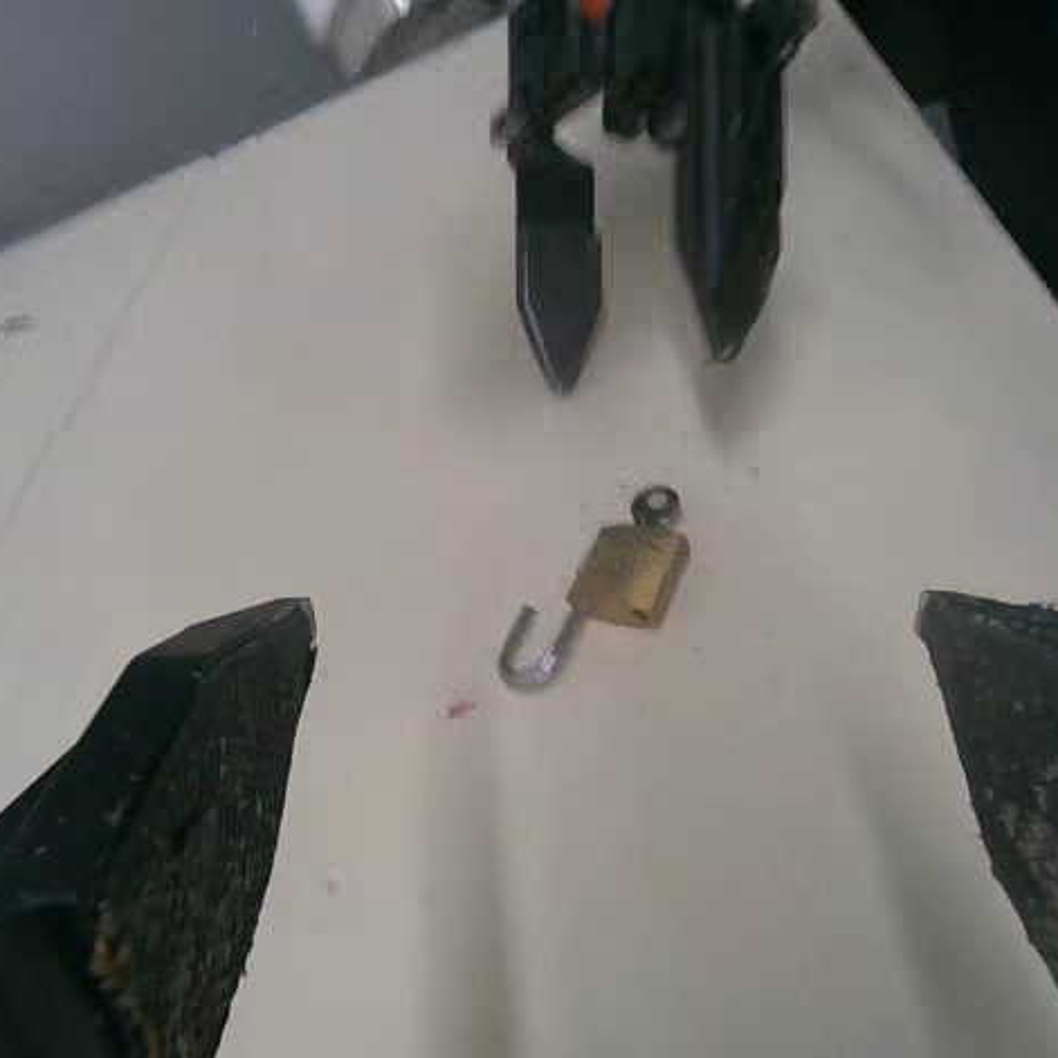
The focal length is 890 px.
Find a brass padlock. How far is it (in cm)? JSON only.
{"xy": [625, 582], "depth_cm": 21.4}
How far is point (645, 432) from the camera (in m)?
0.249
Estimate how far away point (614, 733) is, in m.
0.195
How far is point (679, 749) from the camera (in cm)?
18.5
